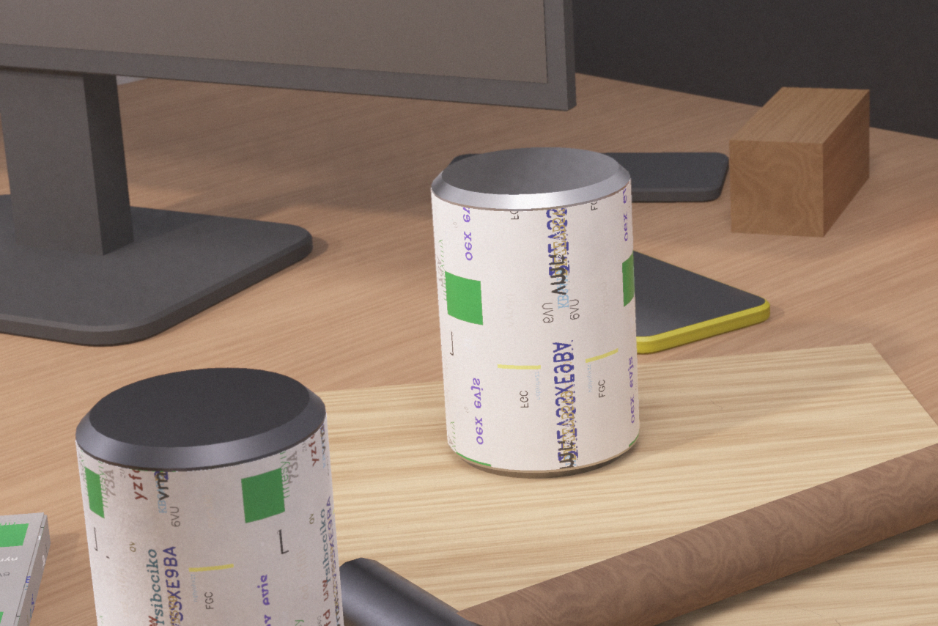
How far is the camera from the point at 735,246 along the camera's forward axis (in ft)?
3.691

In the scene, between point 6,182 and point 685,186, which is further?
point 6,182

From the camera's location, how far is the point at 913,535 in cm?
79.6

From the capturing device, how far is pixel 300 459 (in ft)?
1.947

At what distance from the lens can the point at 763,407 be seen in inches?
36.11

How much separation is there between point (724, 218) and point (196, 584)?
0.625 metres

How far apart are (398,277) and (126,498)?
529 mm

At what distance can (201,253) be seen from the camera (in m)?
1.131

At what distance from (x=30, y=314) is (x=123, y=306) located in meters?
0.042

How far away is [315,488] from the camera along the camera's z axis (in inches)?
23.68

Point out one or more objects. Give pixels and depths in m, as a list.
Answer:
- can (537, 310): 0.837 m

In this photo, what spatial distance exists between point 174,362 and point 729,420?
10.03 inches

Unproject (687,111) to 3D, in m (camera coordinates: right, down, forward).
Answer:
(0.131, -0.121, 1.385)

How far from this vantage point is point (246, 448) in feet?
1.915

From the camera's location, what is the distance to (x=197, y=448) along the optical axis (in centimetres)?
58.1

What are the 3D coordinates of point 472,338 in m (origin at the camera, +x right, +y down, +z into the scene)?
(0.001, 0.009, 0.850)

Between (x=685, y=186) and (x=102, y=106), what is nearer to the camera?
(x=102, y=106)

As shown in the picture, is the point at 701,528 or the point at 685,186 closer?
the point at 701,528
